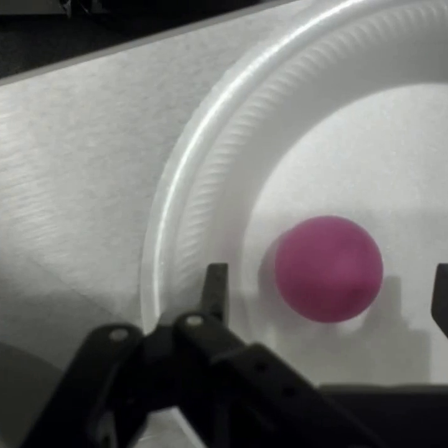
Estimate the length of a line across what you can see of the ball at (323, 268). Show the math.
True size ≈ 4.2 cm
Opposite edges: (301, 315), (348, 220)
Apparent size = √((348 − 301)² + (315 − 220)²) = 106 px
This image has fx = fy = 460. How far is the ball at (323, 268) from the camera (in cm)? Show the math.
Depth = focal length × true size / apparent size = 460 × 4.2 / 106 = 18.2 cm
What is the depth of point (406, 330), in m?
0.205
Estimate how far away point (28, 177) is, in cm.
18.3
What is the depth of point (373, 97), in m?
0.183
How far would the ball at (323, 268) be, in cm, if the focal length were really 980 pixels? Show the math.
Depth = focal length × true size / apparent size = 980 × 4.2 / 106 = 38.8 cm
